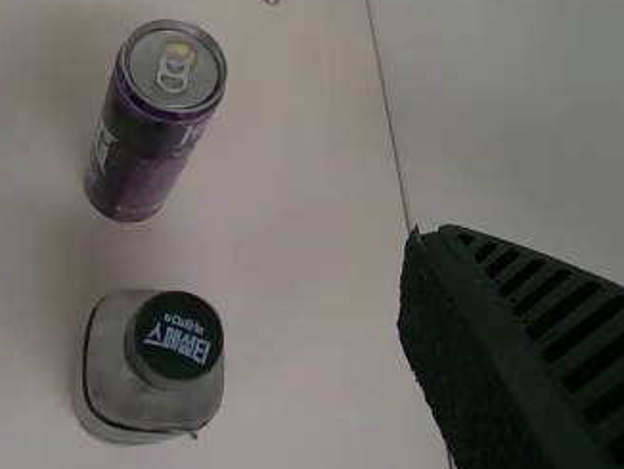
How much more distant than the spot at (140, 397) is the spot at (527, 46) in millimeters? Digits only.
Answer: 144
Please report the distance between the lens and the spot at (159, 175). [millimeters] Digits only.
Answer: 424
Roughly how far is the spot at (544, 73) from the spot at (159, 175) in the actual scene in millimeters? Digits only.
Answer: 229
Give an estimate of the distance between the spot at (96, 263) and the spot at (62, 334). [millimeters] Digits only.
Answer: 51
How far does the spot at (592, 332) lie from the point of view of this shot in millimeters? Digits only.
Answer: 92
